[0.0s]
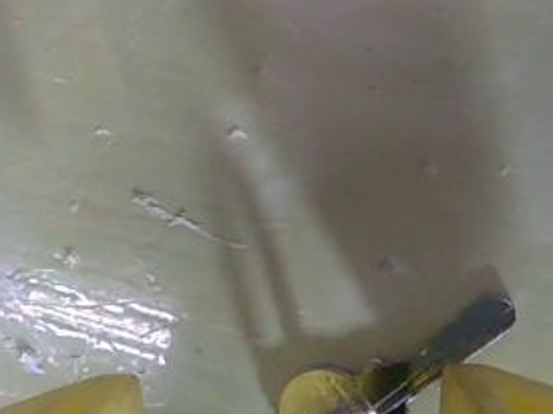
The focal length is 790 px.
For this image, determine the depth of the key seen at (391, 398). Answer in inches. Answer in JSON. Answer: {"estimate_in": 4.1}
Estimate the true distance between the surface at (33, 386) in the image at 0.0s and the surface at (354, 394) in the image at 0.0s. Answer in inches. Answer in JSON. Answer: {"estimate_in": 1.9}
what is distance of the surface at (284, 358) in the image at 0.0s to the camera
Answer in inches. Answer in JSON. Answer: {"estimate_in": 4.2}
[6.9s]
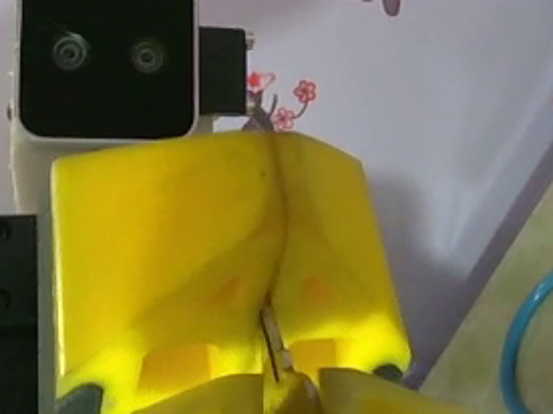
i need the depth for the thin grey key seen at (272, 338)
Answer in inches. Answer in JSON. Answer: {"estimate_in": 4.0}
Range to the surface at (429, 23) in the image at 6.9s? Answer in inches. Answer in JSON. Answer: {"estimate_in": 27.1}
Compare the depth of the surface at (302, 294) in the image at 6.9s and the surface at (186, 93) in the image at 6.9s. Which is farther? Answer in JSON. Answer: {"estimate": "surface at (186, 93) in the image at 6.9s"}
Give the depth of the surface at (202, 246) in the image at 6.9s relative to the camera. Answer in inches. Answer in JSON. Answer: {"estimate_in": 3.8}
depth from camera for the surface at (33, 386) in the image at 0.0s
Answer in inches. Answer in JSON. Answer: {"estimate_in": 4.6}
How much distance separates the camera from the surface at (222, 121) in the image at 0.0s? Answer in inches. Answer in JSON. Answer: {"estimate_in": 4.0}
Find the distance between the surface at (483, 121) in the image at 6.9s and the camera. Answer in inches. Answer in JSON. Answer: {"estimate_in": 28.0}
